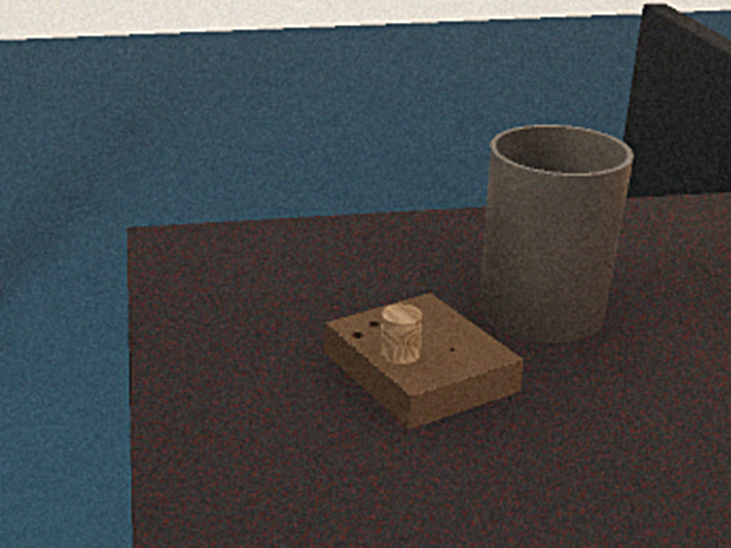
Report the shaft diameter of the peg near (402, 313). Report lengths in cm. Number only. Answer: 3
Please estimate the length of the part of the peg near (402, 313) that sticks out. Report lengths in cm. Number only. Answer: 4
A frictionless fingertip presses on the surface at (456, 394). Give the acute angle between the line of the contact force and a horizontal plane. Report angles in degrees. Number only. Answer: 1
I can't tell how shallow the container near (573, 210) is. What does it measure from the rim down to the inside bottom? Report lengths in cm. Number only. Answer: 16
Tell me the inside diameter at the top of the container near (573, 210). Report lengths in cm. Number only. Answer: 12
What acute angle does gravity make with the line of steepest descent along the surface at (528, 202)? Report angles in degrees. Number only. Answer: 1
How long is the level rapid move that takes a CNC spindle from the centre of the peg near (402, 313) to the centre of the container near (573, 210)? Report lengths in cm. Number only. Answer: 20
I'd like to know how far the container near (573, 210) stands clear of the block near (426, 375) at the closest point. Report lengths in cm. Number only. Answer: 5
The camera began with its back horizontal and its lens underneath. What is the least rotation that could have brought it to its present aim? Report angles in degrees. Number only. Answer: 62
